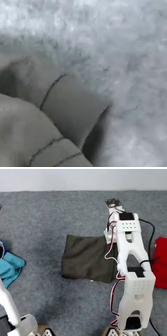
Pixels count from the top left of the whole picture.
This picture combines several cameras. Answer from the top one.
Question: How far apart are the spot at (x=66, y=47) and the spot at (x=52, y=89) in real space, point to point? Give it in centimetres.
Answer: 2.0 centimetres.

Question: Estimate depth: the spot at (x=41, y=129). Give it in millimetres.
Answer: 126 millimetres.

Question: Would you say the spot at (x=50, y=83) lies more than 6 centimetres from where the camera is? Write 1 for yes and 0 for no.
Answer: 1

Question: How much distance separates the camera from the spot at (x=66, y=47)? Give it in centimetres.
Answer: 14.1 centimetres.

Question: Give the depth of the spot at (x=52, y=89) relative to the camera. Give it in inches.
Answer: 5.1 inches.

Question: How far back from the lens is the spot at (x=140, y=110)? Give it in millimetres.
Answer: 147 millimetres.

